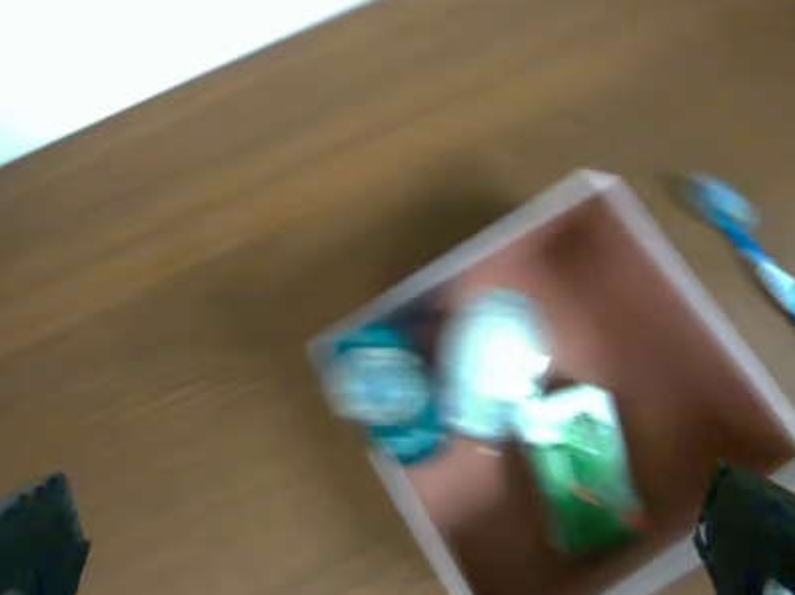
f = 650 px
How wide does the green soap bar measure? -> about 5.6 cm
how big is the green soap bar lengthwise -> about 9.5 cm
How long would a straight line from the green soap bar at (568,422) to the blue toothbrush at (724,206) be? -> about 18.6 cm
